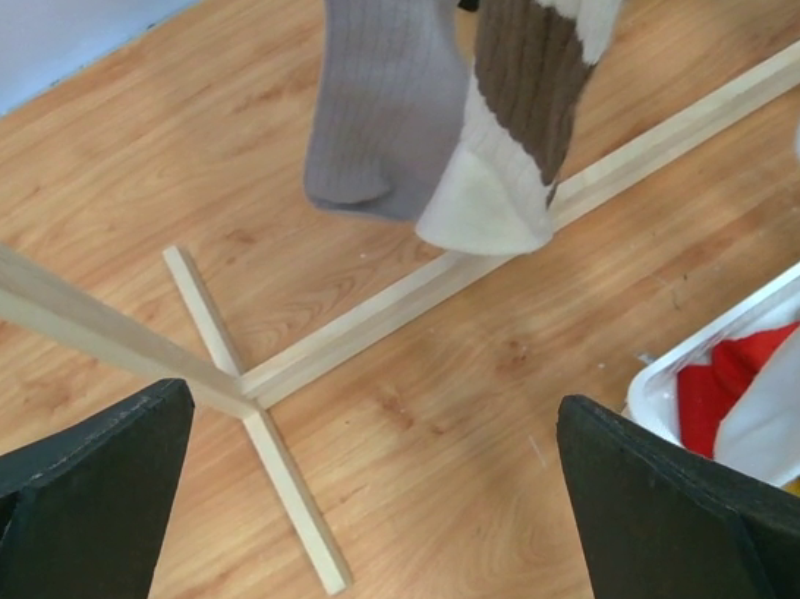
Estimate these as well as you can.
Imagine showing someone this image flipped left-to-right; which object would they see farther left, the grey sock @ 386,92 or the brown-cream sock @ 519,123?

the brown-cream sock

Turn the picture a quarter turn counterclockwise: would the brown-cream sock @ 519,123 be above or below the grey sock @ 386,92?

above

